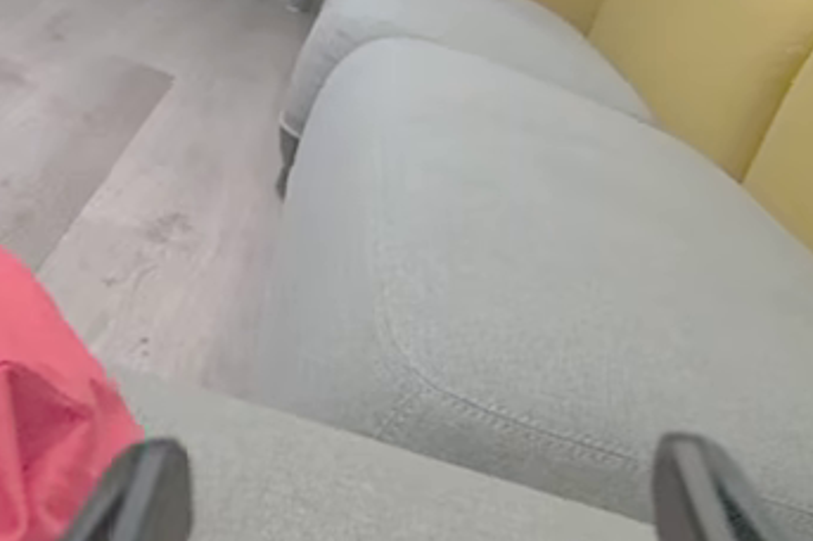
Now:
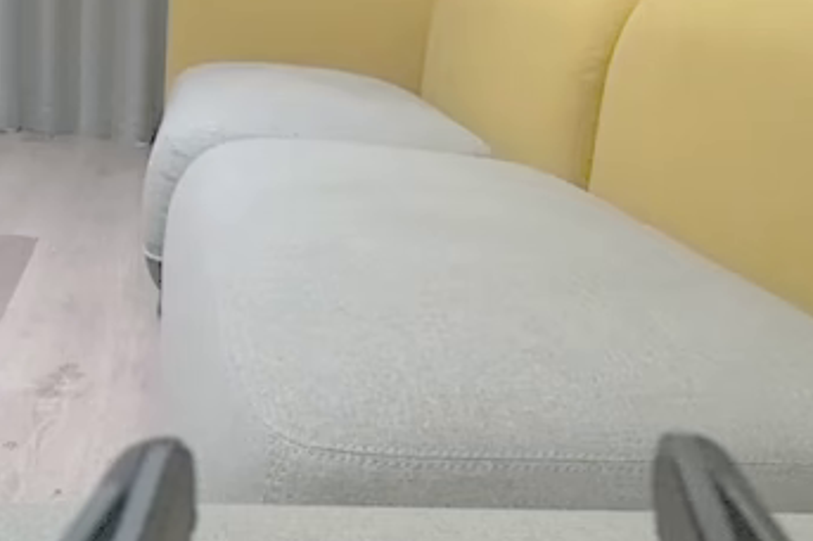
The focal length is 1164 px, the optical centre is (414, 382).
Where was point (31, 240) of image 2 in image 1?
[168, 78]
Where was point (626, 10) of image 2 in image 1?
out of view
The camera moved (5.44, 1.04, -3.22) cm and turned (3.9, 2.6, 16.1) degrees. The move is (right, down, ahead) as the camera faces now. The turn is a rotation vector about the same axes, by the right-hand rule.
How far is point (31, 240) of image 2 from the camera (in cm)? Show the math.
Same point in image 1: (168, 78)
Lens distortion: small
Corrected for the turn = (168, 78) rotated by (-3.9, -2.6, -16.1) degrees = (53, 244)
Shift in x = 53 - 31 = 22 px
Pixels from centre = 53 - 414 = -361 px
Depth = (focal length * move right - pixels from centre * move ahead) / shift = (1164 * 5.44 - (-361) * (-3.22)) / 22 = (6332.16 - 1162.42) / 22 = 5169.74 / 22 = 235.0 cm
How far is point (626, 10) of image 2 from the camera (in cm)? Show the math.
Same point in image 1: out of view, so can't triangulate
Estimated depth: about 171.9 cm
